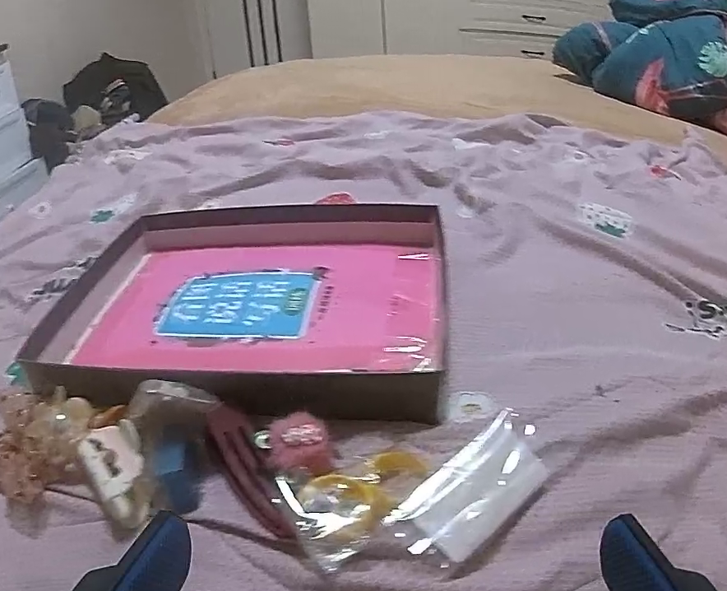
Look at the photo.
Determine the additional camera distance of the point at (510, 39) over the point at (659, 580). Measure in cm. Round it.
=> 235
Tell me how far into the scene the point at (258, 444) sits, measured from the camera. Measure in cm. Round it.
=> 26
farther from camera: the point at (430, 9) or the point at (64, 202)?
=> point at (430, 9)
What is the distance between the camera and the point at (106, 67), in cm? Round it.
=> 207
